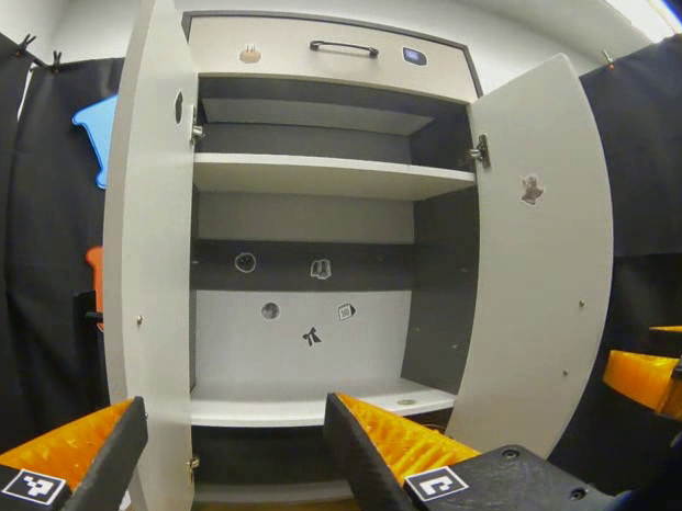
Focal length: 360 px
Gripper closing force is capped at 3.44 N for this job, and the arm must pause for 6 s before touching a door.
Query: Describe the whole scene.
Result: A pale cabinet stands with both doors open, showing nearly empty shelves and a dark and light interior with several small stickers on it. Orange and black gripper fingers with square printed markers reach in from the bottom of the view, and black curtains hang on either side.
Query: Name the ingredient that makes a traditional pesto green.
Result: Basil
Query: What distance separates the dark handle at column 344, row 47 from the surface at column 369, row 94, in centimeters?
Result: 9.7 cm.
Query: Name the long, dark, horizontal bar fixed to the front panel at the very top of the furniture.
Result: It is a drawer handle.
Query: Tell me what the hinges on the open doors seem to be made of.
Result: They seem to be made of metal.
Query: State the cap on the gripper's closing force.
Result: 3.44 N
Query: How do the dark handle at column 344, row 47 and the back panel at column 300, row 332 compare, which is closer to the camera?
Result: The dark handle.
